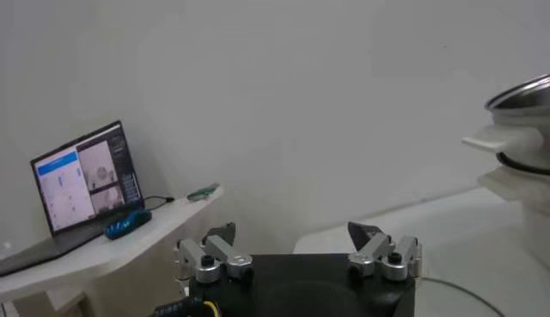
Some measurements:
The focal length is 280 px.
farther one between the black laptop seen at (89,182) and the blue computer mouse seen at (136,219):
The black laptop.
